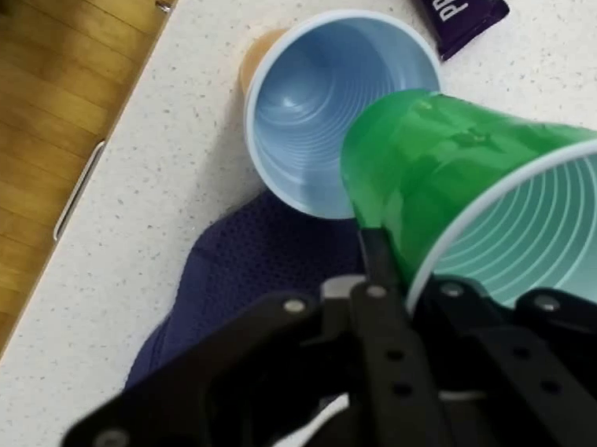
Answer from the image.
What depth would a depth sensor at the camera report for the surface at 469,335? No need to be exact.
about 0.11 m
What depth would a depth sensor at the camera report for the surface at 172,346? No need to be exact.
about 0.37 m
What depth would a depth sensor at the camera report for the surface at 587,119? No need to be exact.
about 0.43 m
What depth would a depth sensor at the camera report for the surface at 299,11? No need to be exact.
about 0.35 m
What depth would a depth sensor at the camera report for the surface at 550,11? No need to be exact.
about 0.39 m
